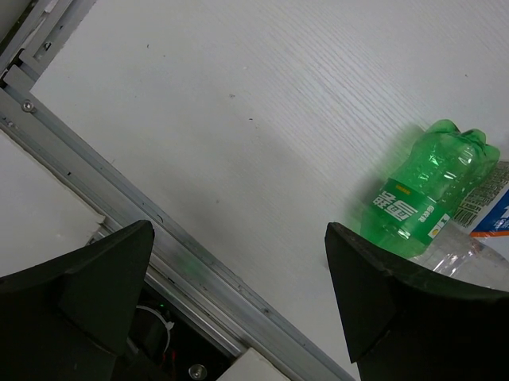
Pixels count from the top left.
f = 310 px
[request] After a left-right mirror of this image, would the green bottle near (449, 162) sit in the left or right half?
(A) left (B) right
[reply] A
[request] When adding a border on one side to centre the green bottle near (449, 162), which side gets the border, left or right?
(A) right (B) left
[reply] A
